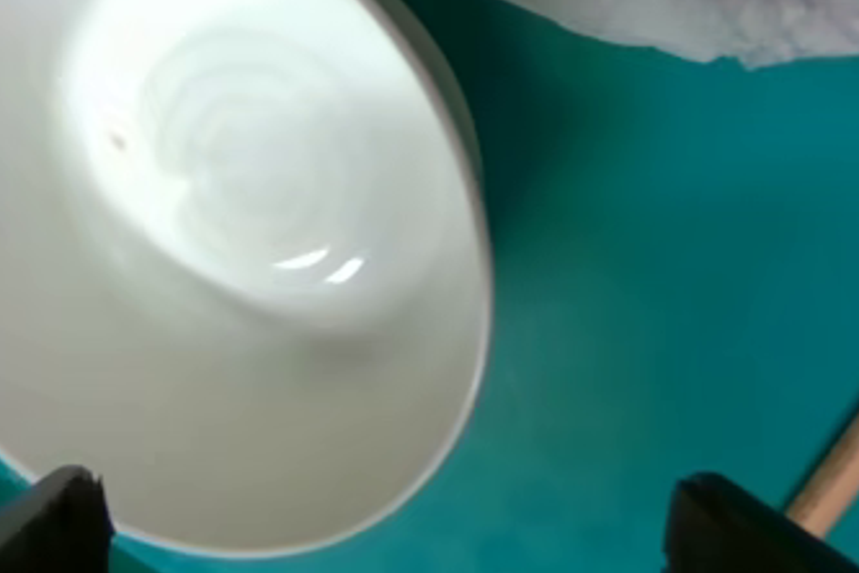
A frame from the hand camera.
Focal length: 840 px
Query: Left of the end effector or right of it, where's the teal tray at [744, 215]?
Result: right
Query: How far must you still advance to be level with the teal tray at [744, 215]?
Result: 6.5 cm
